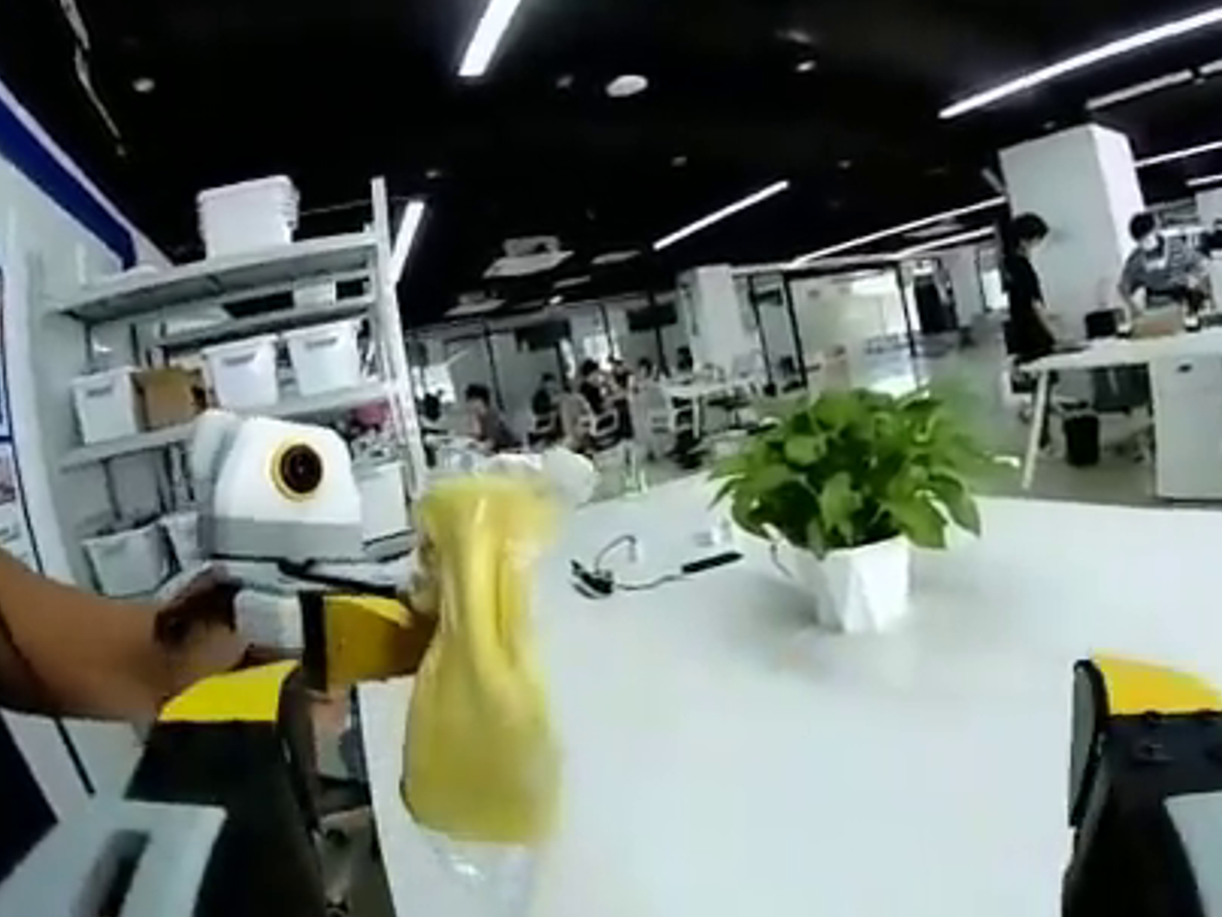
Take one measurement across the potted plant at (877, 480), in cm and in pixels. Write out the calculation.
True size ≈ 27.4 cm
Endpoints: (796, 553), (955, 413)
Size in the image = √((955 − 796)² + (553 − 413)²) = 212 px
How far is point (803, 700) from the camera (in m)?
0.66
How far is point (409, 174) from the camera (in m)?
3.89
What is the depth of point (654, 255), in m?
6.05
